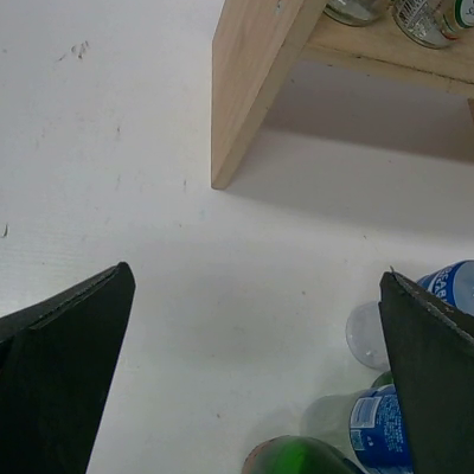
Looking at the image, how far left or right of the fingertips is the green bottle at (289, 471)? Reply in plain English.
1.7 centimetres right or so.
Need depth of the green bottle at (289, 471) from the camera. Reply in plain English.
Estimated at 30.3 centimetres.
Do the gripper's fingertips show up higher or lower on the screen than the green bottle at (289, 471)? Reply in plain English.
The gripper's fingertips are higher in the frame.
